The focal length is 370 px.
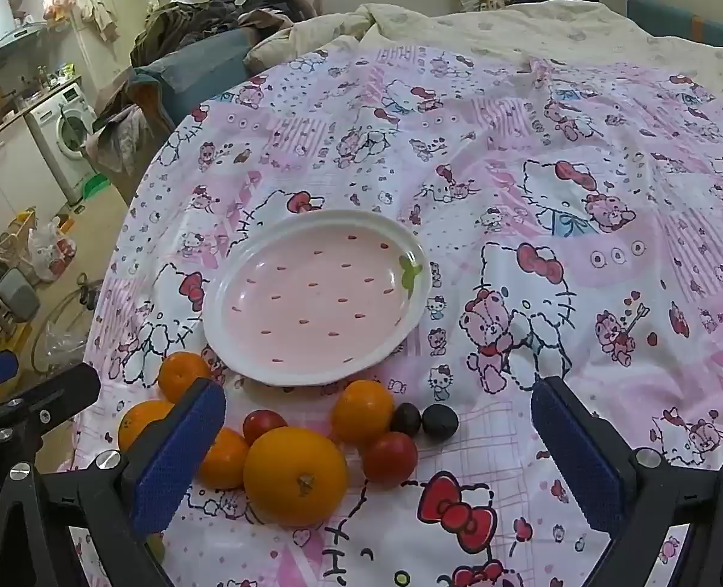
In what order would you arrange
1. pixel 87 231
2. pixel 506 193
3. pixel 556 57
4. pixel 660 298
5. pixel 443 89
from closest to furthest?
1. pixel 660 298
2. pixel 506 193
3. pixel 443 89
4. pixel 556 57
5. pixel 87 231

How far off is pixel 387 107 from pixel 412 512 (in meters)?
0.542

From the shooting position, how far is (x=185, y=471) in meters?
0.082

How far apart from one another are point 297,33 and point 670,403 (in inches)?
41.22

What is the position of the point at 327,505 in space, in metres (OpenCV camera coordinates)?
(-0.020, 0.118, 0.183)

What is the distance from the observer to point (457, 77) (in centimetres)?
61.8

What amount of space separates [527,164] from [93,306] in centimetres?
149.3

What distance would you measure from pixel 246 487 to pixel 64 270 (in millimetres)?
1943

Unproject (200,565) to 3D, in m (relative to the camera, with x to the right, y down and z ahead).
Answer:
(-0.103, 0.172, 0.171)

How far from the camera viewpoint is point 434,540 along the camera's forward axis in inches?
6.51

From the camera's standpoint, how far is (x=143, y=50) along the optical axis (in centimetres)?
69.5

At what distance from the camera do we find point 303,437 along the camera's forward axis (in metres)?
0.196

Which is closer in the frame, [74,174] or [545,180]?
[545,180]

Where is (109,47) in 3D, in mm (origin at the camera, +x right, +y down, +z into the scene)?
(-2109, -1961, 2011)

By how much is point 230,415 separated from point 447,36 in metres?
0.928

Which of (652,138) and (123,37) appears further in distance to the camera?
(123,37)

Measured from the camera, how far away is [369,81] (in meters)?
0.569

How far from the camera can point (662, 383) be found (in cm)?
19.8

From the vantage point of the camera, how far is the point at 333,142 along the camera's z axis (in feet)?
1.690

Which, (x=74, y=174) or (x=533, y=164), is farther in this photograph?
(x=74, y=174)

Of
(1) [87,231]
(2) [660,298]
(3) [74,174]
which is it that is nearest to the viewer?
(2) [660,298]

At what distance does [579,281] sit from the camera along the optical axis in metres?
0.272

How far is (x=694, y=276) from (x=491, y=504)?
270 mm
